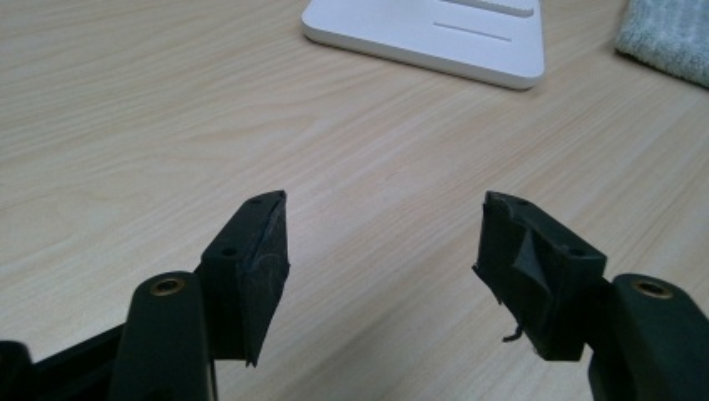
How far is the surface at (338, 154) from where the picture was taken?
The camera is 7.6 in from the surface at (338, 154).

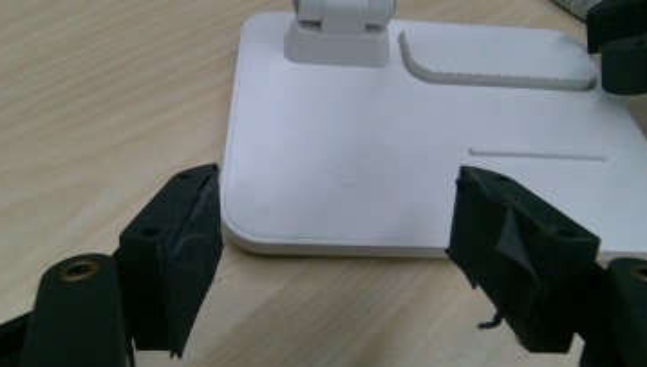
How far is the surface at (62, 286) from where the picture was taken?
The camera is 2.3 in from the surface at (62, 286).

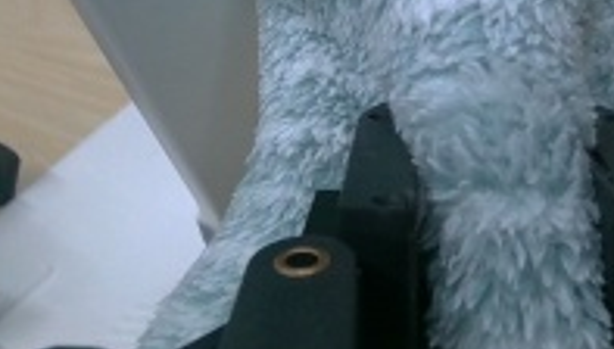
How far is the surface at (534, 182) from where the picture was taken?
The camera is 2.9 in from the surface at (534, 182).

